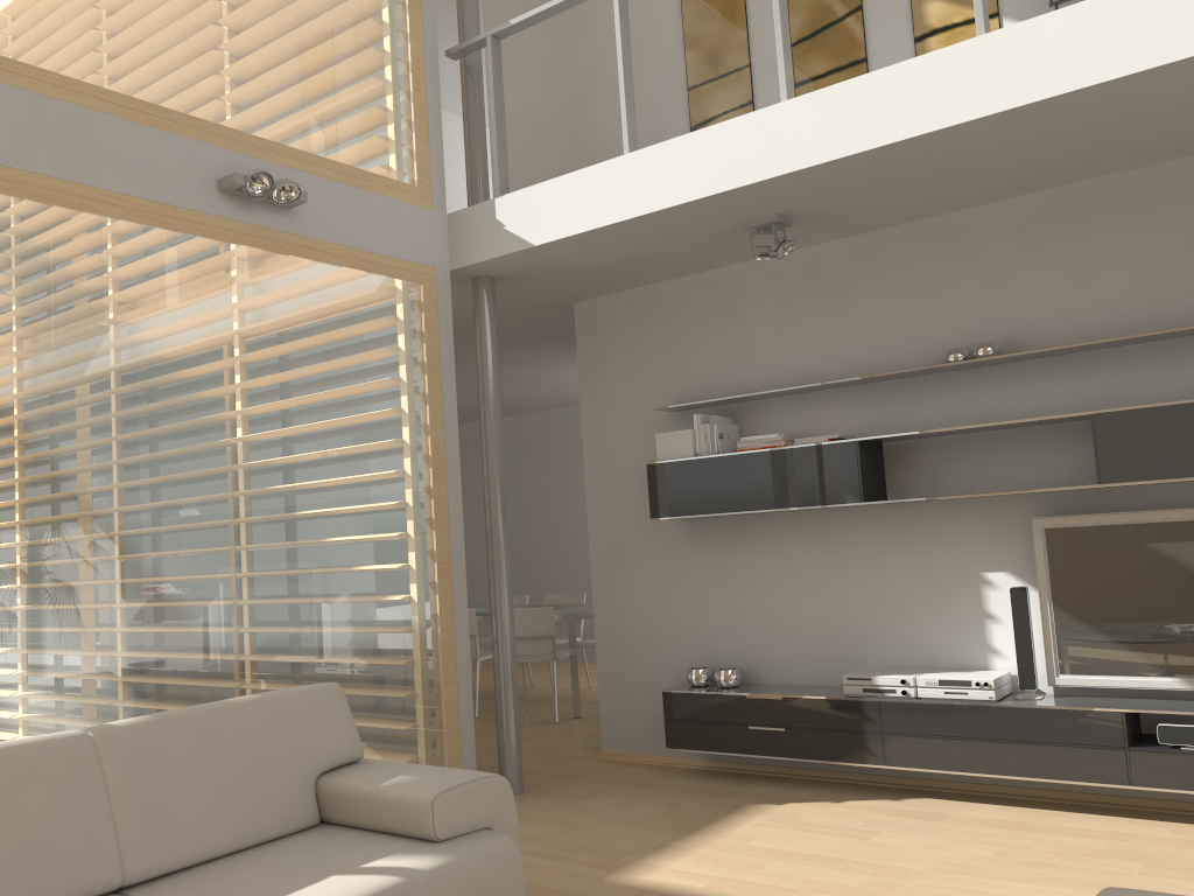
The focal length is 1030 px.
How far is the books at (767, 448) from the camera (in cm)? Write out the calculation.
Endpoints: (737, 446), (792, 446)
Real size: about 27.8 cm
Size in the image = 792 - 737 = 55 px
Depth = focal length * real size / size in the image = 1030 * 27.8 / 55 = 520.6 cm
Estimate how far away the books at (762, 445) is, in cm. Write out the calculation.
Endpoints: (737, 445), (793, 441)
Real size: about 28.8 cm
Size in the image = sqrt((793 - 737)^2 + (445 - 441)^2) = 56 px
Depth = focal length * real size / size in the image = 1030 * 28.8 / 56 = 529.7 cm
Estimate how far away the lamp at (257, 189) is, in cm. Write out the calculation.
Endpoints: (218, 180), (307, 200)
Real size: about 38.7 cm
Size in the image = sqrt((307 - 218)^2 + (200 - 180)^2) = 91 px
Depth = focal length * real size / size in the image = 1030 * 38.7 / 91 = 438.0 cm
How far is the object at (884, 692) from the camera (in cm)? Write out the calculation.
Endpoints: (843, 691), (917, 693)
Real size: about 34.7 cm
Size in the image = sqrt((917 - 843)^2 + (693 - 691)^2) = 74 px
Depth = focal length * real size / size in the image = 1030 * 34.7 / 74 = 483.0 cm
